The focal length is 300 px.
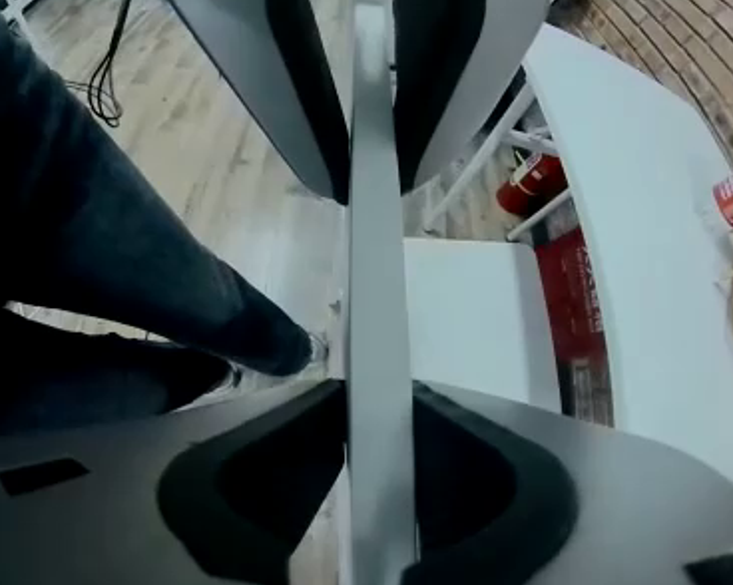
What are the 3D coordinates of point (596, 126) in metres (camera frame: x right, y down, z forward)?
(0.289, -0.197, 0.283)

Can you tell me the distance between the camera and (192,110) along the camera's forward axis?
3.265ft

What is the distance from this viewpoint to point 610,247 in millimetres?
233

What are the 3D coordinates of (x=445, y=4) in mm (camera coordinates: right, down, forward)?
(23, -84, 63)

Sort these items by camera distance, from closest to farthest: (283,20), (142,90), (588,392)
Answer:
(283,20) < (588,392) < (142,90)

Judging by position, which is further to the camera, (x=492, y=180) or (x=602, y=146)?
(x=492, y=180)

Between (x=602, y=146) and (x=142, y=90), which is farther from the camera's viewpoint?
(x=142, y=90)

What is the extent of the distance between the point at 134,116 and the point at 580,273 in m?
1.676

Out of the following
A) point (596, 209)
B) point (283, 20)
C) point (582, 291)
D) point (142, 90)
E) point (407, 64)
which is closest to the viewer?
point (283, 20)

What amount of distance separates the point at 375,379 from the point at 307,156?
0.240ft

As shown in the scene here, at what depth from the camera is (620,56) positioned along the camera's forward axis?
58.3 centimetres

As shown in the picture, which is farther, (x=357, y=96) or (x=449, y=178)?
(x=449, y=178)

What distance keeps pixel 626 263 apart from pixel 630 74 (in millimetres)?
475

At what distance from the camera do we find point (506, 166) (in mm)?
1180

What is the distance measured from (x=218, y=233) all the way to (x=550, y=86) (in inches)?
37.20

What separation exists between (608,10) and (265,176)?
4.399ft

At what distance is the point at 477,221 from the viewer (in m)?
1.076

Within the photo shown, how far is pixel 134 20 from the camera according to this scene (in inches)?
42.17

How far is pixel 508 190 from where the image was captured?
40.89 inches

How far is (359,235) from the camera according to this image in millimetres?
100

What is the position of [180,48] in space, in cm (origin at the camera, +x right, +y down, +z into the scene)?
(-95.8, -117.9, 107.1)

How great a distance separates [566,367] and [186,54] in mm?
2110

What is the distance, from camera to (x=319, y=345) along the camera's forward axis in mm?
870
